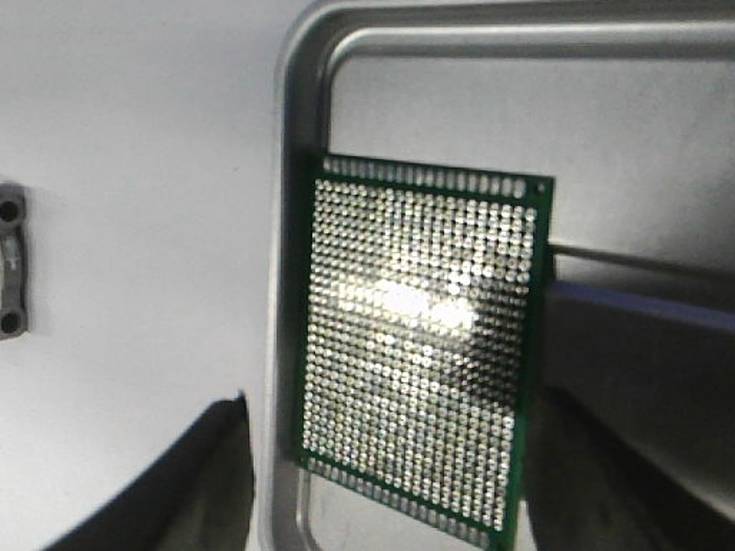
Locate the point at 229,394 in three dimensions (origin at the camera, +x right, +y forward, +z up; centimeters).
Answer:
(-3.9, 20.0, -3.3)

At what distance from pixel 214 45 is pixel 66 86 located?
70 millimetres

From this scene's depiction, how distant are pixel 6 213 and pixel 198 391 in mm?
101

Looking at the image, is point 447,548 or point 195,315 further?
point 195,315

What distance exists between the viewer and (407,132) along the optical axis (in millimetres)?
150

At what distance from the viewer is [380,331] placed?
0.526 feet

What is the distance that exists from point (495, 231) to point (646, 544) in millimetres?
76

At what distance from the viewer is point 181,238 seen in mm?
203

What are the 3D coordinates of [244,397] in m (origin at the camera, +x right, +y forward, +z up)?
(-0.034, 0.197, -0.034)

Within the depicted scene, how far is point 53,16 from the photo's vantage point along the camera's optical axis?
8.85 inches

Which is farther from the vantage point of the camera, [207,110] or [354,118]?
[207,110]

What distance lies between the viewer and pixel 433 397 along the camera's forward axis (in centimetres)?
15.4

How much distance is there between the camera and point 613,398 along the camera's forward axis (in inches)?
5.18

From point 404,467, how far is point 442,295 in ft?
0.137

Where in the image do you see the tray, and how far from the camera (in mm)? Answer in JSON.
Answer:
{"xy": [295, 158], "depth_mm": 163}

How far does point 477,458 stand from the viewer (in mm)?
149

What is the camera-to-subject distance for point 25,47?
0.238 metres

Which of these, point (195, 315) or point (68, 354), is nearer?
point (195, 315)
